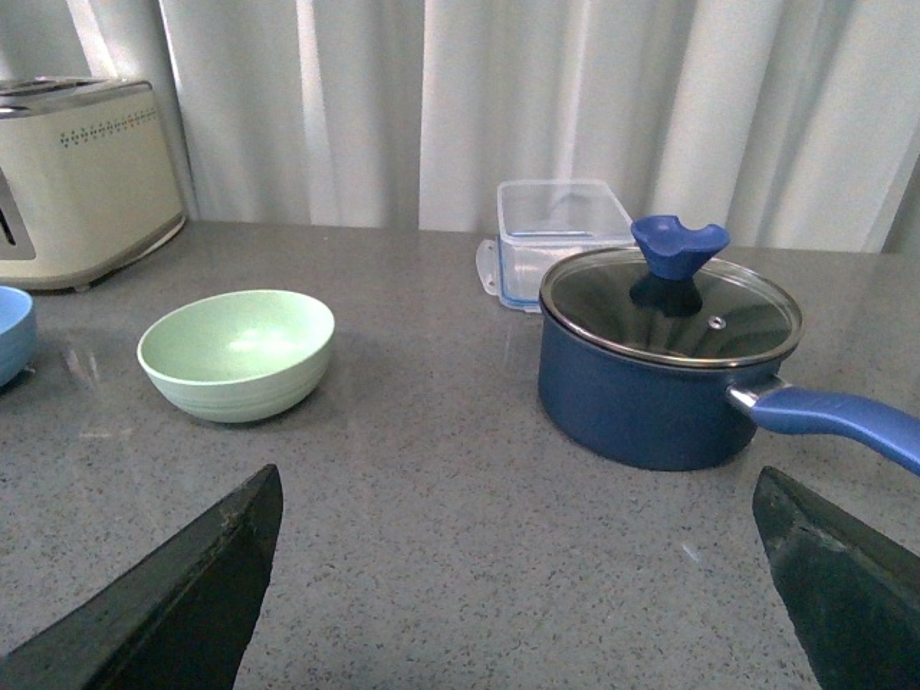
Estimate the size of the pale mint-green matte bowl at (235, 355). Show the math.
Real span ≈ 12.5 cm
Opposite edges: (138, 356), (329, 356)
Apparent span = 329 - 138 = 191 px
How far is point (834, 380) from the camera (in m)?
0.467
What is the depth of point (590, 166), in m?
0.705
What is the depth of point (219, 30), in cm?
66.3
